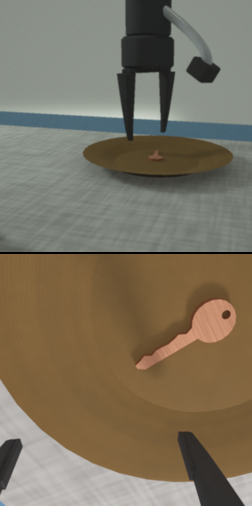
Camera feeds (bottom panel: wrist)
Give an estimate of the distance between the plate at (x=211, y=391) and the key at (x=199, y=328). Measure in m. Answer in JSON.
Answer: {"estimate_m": 0.038}
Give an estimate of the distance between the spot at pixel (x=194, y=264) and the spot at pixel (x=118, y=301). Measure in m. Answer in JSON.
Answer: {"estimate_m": 0.034}
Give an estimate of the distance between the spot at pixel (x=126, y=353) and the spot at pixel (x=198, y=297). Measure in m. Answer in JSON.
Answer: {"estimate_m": 0.040}
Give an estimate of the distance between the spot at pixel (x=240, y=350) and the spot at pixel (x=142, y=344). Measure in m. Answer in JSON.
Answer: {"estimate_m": 0.048}
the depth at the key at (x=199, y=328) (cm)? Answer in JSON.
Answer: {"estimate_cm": 11.2}
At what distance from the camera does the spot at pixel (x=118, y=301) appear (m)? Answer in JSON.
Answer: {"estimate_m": 0.107}
